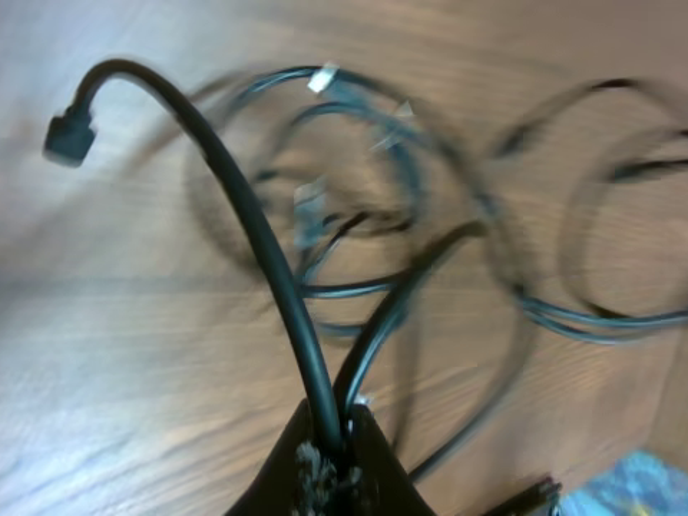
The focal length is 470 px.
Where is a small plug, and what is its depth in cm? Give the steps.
Pixel: (70, 134)
Edges: (60, 163), (79, 111)
Size in pixels = √((79 - 60)² + (163 - 111)²) = 55 px
Physical size ≈ 2.4 cm
Depth = focal length × physical size / size in pixels = 470 × 2.4 / 55 = 20.5 cm
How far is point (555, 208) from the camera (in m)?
0.457
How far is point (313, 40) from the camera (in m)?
0.253
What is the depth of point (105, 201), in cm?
21.1
